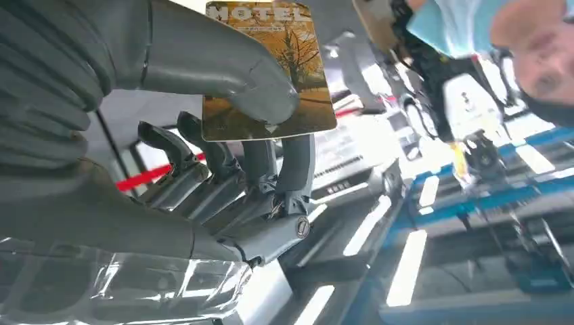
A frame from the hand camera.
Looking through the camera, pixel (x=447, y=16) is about 30.7 inches away.
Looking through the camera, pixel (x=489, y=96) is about 69.1 inches away.
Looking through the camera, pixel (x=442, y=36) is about 32.2 inches away.
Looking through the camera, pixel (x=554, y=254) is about 66.9 inches away.
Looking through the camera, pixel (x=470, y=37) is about 30.2 inches away.
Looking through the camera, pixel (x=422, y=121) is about 76.7 inches away.
